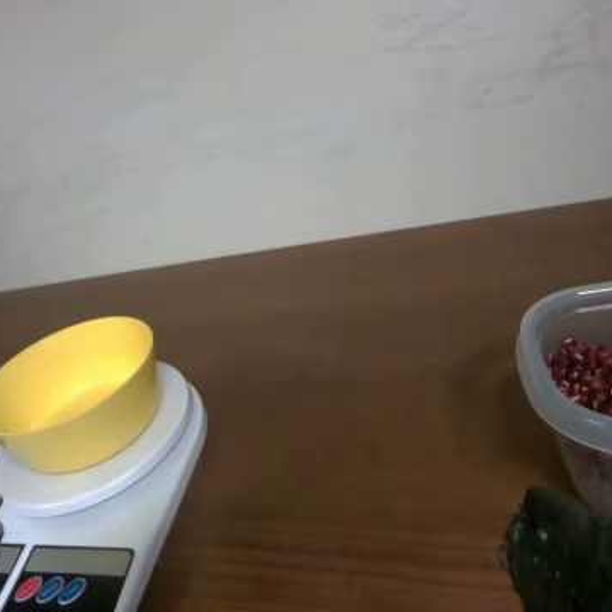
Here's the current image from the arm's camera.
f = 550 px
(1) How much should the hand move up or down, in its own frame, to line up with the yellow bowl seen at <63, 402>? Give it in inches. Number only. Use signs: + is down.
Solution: 6.3
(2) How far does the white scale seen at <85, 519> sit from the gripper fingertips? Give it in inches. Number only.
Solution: 10.3
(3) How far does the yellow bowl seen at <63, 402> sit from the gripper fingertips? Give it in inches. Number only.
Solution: 13.4
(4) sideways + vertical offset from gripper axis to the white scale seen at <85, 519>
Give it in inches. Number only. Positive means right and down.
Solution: (-4.0, 6.9)
